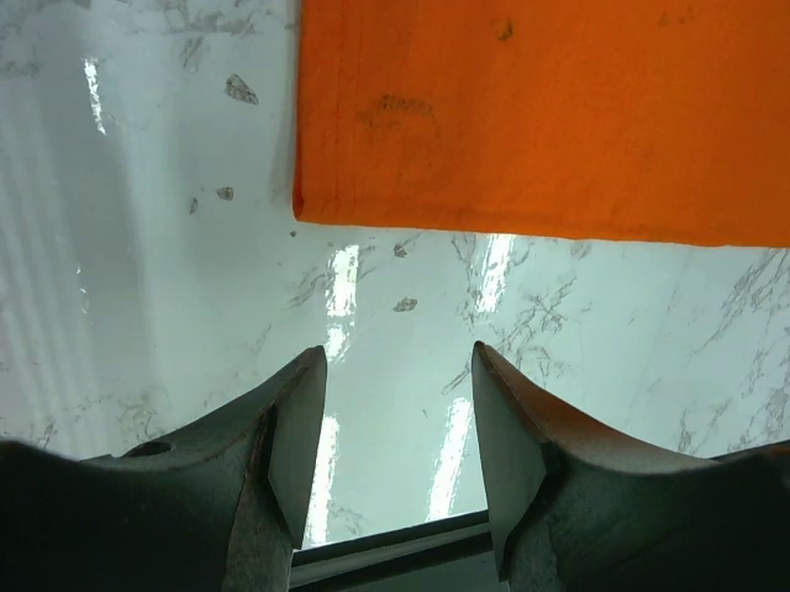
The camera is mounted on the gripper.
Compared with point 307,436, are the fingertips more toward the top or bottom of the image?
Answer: top
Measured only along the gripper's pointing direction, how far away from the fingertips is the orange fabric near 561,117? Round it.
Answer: 10 centimeters
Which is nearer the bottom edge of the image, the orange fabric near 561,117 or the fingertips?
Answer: the fingertips
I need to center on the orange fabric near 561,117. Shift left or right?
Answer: right
